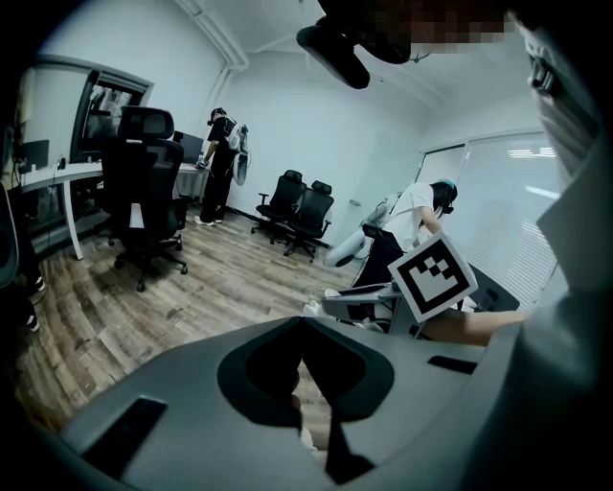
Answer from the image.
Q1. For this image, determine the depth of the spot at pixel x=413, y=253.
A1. The camera sees the spot at pixel x=413, y=253 at a depth of 0.12 m.

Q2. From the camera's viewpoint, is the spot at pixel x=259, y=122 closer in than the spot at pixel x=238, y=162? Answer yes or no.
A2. no

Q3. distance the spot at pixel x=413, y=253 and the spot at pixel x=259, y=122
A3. In the real scene, the spot at pixel x=413, y=253 and the spot at pixel x=259, y=122 are separated by 3.12 m, point to point.

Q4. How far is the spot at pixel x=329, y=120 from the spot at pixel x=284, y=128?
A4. The spot at pixel x=284, y=128 lies at a distance from the spot at pixel x=329, y=120 of about 0.77 m.

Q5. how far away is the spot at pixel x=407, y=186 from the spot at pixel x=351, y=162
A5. Going straight from the spot at pixel x=351, y=162 to the spot at pixel x=407, y=186 covers 1.10 m.

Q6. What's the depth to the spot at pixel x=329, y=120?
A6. Looking through the camera, the spot at pixel x=329, y=120 is about 1.99 m away.

